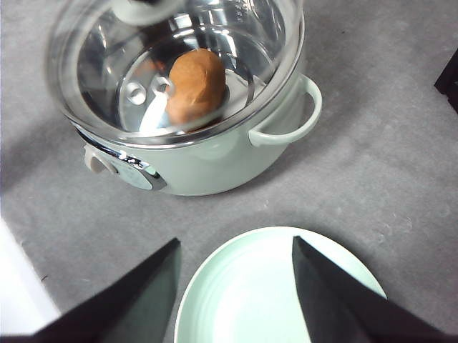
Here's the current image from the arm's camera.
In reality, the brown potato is 2 in wide.
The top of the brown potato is 4 in above the table.
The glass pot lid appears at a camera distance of 16 in.
